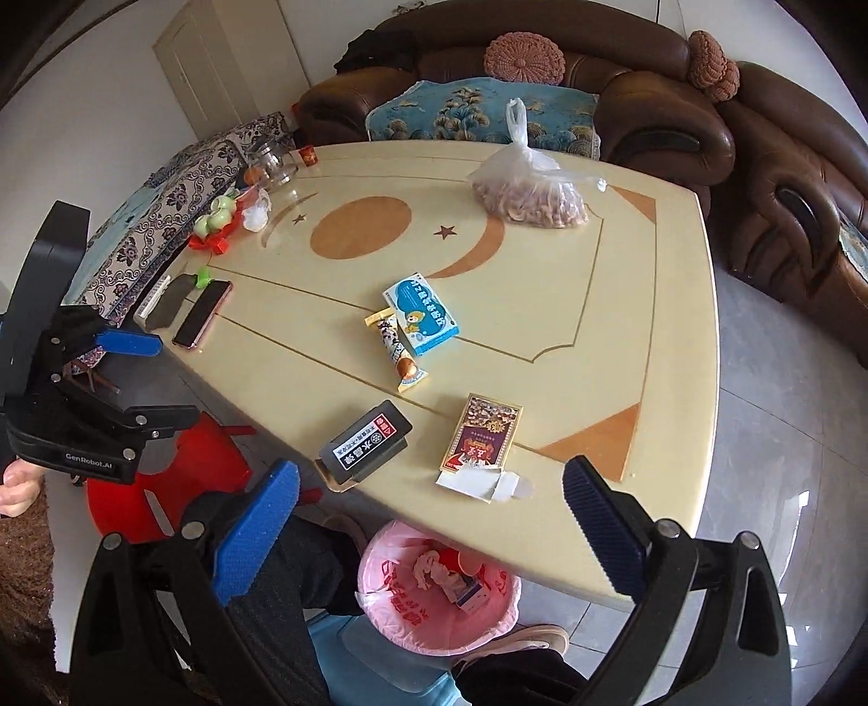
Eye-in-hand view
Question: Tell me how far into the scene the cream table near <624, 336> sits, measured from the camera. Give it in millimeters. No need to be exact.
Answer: approx. 373 millimeters

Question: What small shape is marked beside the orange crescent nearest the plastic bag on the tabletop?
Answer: A dark reddish-brown star

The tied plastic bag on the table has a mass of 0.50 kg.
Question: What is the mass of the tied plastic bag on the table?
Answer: 0.50 kg

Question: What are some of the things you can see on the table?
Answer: Small boxes, a wrapped snack, a phone, a tied plastic bag and green fruit

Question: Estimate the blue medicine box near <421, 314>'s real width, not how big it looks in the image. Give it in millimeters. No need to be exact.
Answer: approx. 63 millimeters

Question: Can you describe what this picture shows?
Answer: A cream table with orange designs holds small boxes, a snack and a bag of food, with brown leather sofas behind it, a pink-lined bin below and black grippers with blue pads in front.

